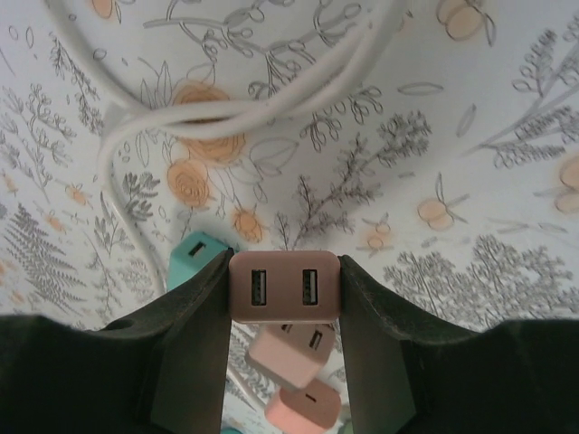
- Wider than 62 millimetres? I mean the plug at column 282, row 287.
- No
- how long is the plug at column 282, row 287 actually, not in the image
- 38 millimetres
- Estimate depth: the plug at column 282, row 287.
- 122 millimetres
